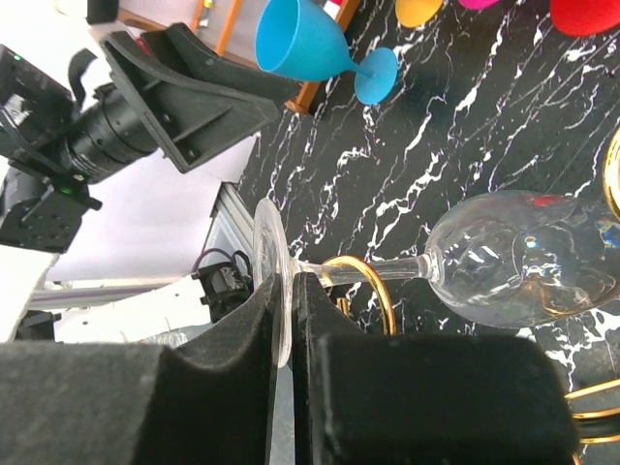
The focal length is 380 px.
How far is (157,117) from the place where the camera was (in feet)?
0.87

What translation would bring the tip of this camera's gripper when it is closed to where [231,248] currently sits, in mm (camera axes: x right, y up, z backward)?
(-164, -10, -673)

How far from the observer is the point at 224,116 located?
275 mm

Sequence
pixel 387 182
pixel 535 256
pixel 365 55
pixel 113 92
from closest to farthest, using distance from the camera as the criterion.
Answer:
pixel 535 256 → pixel 113 92 → pixel 387 182 → pixel 365 55

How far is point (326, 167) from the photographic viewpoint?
0.58m

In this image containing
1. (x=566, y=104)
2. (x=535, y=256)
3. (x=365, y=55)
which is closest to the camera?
(x=535, y=256)

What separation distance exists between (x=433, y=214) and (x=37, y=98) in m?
0.39

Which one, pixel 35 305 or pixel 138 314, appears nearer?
pixel 138 314

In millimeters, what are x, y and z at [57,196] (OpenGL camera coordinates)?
(-216, 34, -322)

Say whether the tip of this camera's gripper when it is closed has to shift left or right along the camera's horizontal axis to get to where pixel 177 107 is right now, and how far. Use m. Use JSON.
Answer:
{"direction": "left", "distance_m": 0.087}

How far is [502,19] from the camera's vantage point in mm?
382

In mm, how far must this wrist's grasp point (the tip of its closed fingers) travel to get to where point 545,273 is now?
112

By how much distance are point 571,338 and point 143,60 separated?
0.40m

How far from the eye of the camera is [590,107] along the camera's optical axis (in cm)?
32.2

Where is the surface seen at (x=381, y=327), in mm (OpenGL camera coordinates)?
(91, -118, -491)

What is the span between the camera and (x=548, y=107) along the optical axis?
1.137ft

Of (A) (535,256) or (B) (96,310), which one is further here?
(B) (96,310)

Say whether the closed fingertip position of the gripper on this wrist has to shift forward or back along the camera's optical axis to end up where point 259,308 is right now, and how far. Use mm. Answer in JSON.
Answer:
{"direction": "back", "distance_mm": 47}

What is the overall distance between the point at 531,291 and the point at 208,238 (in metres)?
0.82

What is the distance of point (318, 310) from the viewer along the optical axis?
100mm

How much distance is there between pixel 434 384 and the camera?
0.03m

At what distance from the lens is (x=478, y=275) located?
0.17 meters

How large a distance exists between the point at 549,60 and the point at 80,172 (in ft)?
1.43

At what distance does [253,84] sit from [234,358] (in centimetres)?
31.2

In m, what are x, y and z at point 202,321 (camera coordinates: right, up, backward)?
(-0.158, -0.124, -0.556)

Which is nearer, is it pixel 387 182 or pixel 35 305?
pixel 387 182

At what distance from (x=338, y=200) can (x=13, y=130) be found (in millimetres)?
385
